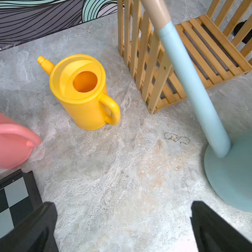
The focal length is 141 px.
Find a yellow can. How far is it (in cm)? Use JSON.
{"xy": [85, 93], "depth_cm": 22.7}
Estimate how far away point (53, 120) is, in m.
0.338
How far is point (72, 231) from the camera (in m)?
0.264
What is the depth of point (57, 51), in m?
0.410
